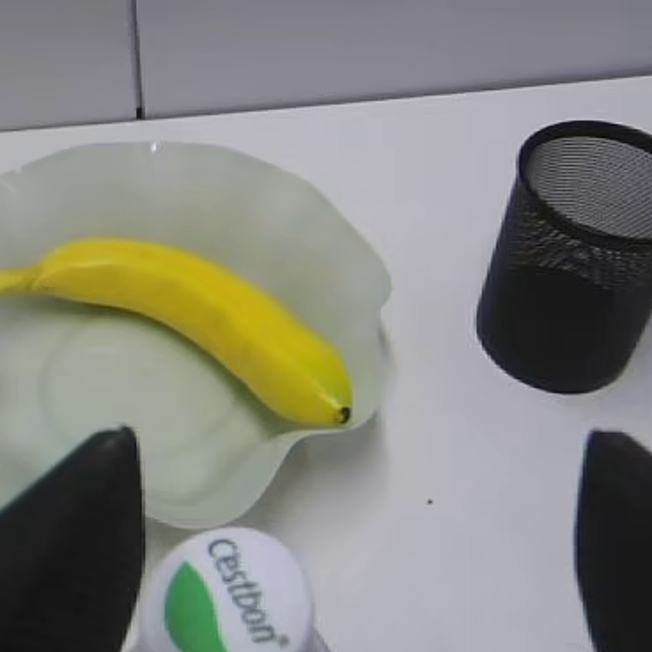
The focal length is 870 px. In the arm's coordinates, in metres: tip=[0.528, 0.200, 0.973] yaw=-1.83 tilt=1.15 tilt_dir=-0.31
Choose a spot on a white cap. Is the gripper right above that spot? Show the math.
White cap: pixel (227, 617)
Where the gripper would land: (327, 638)
Error right in the picture ≈ -0.017 m
Error up in the picture ≈ 0.003 m
Picture right, in the arm's axes = (cos(yaw), sin(yaw)) = (cos(-1.83), sin(-1.83)) = (-0.256, -0.967)
Picture up, in the arm's axes = (-sin(yaw), cos(yaw)) = (0.967, -0.256)
Move = error right * picture right + error up * picture up = -0.017 * (-0.256, -0.967) + 0.003 * (0.967, -0.256) = (0.007, 0.016) m
New position = tip + move = (0.528, 0.200) + (0.007, 0.016) = (0.535, 0.216) m
Distance to move = sqrt(0.007^2 + 0.016^2) = 0.017 m
Lined up (within 0.02 m)? 0.017 < 0.02, so yes
